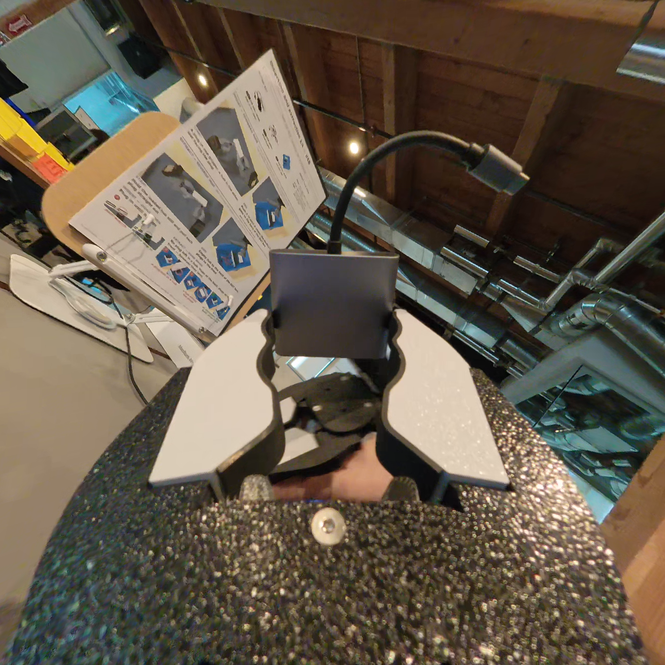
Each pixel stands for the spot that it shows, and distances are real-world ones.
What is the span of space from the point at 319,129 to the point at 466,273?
2.559 meters

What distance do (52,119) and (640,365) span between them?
449.4cm

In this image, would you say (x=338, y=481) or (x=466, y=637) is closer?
(x=466, y=637)

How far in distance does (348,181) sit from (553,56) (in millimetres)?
2088

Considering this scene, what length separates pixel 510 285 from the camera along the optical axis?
2552 millimetres

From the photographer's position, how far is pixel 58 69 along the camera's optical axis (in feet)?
15.689

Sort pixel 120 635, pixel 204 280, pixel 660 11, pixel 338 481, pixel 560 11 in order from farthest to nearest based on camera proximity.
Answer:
1. pixel 560 11
2. pixel 660 11
3. pixel 204 280
4. pixel 338 481
5. pixel 120 635

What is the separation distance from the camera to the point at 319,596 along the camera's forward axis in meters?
0.041

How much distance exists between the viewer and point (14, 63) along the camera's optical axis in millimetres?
4458

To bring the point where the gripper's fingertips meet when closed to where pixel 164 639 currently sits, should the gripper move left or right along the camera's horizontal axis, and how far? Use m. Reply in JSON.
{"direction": "left", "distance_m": 0.022}

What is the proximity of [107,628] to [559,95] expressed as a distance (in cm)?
260.9

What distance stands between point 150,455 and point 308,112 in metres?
4.291

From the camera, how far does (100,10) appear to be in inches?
187.92

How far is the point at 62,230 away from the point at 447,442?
1.581 ft

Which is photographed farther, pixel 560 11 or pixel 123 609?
pixel 560 11

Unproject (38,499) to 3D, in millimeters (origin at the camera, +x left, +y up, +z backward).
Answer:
(214, -122, -203)

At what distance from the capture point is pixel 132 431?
7.0 cm

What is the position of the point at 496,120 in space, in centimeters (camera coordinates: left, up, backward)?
(-132.5, 170.8, -225.0)

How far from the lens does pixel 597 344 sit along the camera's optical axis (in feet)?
6.631

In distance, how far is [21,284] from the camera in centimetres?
39.5

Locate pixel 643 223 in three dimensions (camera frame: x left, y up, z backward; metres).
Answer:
(-2.260, 0.791, -2.026)

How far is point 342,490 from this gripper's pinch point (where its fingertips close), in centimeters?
15.1

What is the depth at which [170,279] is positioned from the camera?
462 mm

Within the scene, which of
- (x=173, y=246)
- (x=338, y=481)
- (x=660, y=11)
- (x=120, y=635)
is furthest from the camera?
(x=660, y=11)

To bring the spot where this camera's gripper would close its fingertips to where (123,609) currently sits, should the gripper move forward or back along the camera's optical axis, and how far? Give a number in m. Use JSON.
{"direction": "back", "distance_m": 0.103}

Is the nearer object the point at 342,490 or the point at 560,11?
the point at 342,490

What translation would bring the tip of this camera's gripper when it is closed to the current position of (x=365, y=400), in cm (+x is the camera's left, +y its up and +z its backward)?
(-2.9, -6.7, -9.1)
